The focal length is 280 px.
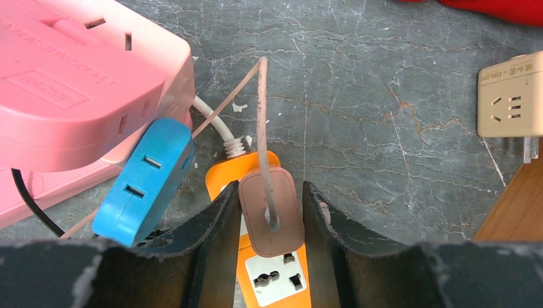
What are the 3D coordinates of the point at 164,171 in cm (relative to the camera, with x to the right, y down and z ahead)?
(-4.4, 0.6, 10.9)

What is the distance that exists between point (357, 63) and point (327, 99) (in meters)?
0.038

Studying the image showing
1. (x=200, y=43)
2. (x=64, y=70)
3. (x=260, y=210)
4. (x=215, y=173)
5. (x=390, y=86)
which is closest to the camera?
(x=64, y=70)

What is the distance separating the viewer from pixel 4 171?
13.9 centimetres

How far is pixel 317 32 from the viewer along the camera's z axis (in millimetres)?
211

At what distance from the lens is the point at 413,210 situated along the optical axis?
229 millimetres

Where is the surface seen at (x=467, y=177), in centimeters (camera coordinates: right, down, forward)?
(16.5, 1.9, 23.6)

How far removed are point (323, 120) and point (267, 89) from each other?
48 millimetres

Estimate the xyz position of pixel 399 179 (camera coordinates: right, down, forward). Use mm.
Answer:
(102, 21, 226)

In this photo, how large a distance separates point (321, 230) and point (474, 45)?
243mm

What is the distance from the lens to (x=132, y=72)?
0.294 feet

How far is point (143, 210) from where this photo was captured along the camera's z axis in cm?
10.5

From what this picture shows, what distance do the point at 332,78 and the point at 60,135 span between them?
187 millimetres

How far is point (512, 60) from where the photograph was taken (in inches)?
7.95

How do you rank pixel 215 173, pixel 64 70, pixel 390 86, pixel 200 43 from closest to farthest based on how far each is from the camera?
1. pixel 64 70
2. pixel 215 173
3. pixel 200 43
4. pixel 390 86

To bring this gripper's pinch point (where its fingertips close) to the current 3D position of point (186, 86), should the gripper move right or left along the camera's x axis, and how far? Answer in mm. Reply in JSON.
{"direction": "left", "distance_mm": 41}

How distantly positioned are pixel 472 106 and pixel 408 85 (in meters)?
0.064

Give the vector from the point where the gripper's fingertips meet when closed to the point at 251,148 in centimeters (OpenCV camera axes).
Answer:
(-1.6, -2.3, 5.7)

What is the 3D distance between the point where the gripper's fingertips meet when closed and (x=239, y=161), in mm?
36

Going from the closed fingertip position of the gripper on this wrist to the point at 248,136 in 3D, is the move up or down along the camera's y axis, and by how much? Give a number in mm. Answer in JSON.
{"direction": "up", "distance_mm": 32}

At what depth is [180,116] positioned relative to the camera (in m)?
0.146

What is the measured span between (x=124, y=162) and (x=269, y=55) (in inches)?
5.37

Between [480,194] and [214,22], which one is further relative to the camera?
[480,194]

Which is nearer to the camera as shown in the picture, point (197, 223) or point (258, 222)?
point (197, 223)

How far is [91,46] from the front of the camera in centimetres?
8.8

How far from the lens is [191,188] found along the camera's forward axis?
0.655 feet

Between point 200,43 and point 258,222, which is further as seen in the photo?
point 200,43
